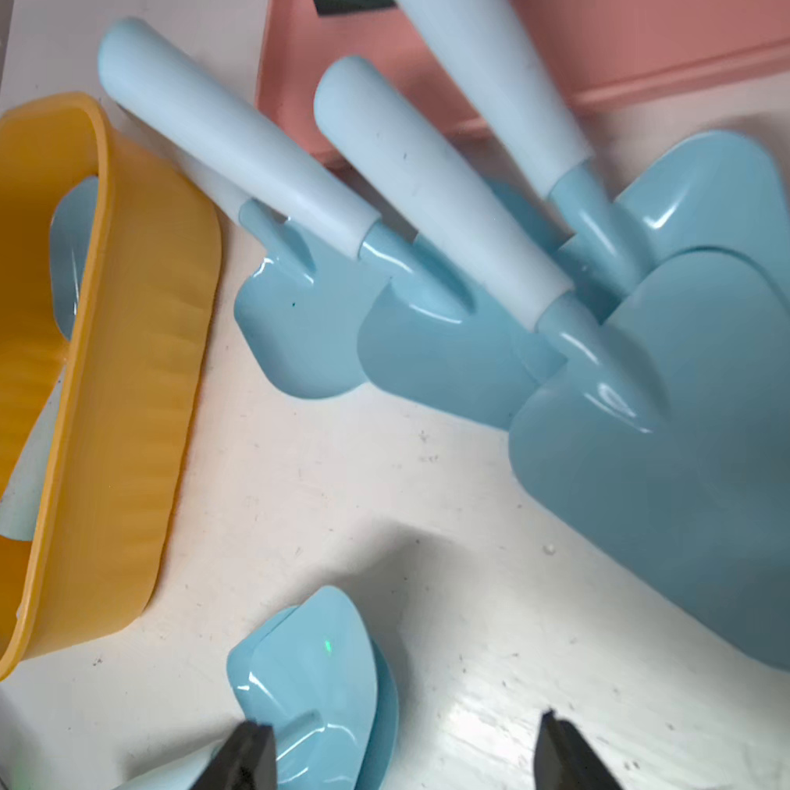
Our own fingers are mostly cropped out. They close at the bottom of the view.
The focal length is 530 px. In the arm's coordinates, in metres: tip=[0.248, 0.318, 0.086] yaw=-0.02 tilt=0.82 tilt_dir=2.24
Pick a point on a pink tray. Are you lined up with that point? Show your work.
Pink tray: at (628, 40)
Spot straight below the gripper: (545, 658)
Offset right in the picture ≈ 0.033 m
Offset up in the picture ≈ 0.170 m
Picture right, in the arm's axes = (cos(yaw), sin(yaw)) = (cos(-0.02), sin(-0.02)) = (1.000, -0.020)
Picture up, in the arm's axes = (-sin(yaw), cos(yaw)) = (0.020, 1.000)
Move = offset right * picture right + offset up * picture up = 0.033 * (1.000, -0.020) + 0.170 * (0.020, 1.000) = (0.036, 0.169) m
New position = tip + move = (0.248, 0.318) + (0.036, 0.169) = (0.284, 0.487) m
Distance to move = sqrt(0.036^2 + 0.169^2) = 0.173 m
Lined up (within 0.02 m)? 0.173 >= 0.02, so no
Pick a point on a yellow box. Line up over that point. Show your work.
Yellow box: at (108, 541)
Spot straight below the gripper: (545, 658)
Offset right in the picture ≈ -0.186 m
Offset up in the picture ≈ 0.028 m
Picture right, in the arm's axes = (cos(yaw), sin(yaw)) = (cos(-0.02), sin(-0.02)) = (1.000, -0.020)
Picture up, in the arm's axes = (-sin(yaw), cos(yaw)) = (0.020, 1.000)
Move = offset right * picture right + offset up * picture up = -0.186 * (1.000, -0.020) + 0.028 * (0.020, 1.000) = (-0.185, 0.032) m
New position = tip + move = (0.248, 0.318) + (-0.185, 0.032) = (0.063, 0.350) m
Distance to move = sqrt((-0.185)^2 + 0.032^2) = 0.188 m
Lined up to begin with (within 0.02 m)? 0.188 >= 0.02, so no
